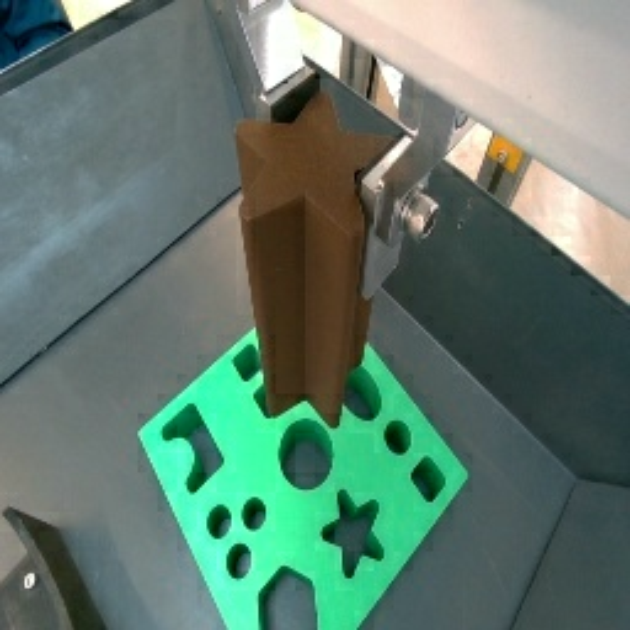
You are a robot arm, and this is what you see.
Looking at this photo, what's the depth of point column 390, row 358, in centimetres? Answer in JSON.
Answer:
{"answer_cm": 46.3}
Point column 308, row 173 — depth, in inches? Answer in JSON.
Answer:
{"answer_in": 4.5}
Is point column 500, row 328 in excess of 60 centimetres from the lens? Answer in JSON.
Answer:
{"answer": false}
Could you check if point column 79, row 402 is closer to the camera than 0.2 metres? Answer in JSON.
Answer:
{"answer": false}
